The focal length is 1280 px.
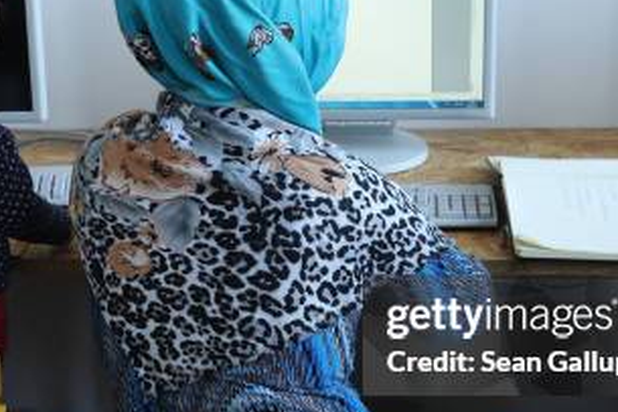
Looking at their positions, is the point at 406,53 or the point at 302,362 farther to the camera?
the point at 406,53

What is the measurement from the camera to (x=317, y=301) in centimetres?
124

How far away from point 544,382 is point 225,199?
0.92 metres

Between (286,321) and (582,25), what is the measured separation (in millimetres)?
1072

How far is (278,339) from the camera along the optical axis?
1.24 meters

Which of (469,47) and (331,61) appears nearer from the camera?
(331,61)

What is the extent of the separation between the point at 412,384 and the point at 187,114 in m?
0.79

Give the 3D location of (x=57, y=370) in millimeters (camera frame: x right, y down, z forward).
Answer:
(-445, 291, 2258)

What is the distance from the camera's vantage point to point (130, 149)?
1.29 metres

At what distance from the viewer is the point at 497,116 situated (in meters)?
2.17

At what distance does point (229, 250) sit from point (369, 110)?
2.57 feet

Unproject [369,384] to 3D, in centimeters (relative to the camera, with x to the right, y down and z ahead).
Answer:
(9, 26, 188)

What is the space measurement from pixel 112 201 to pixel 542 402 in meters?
1.16

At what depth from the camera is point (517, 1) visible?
6.89 ft

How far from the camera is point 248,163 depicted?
4.05 ft

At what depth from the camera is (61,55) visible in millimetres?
2144

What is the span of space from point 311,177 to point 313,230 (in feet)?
0.17

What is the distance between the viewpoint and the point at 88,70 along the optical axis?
7.05 ft

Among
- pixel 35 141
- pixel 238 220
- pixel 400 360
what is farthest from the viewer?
pixel 35 141

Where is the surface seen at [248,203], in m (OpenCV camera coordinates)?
(-0.06, 0.00, 1.22)

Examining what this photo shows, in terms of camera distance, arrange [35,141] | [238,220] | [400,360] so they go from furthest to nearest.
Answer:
[35,141], [400,360], [238,220]

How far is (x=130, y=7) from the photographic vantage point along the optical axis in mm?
1312

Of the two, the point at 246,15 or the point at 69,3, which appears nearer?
the point at 246,15
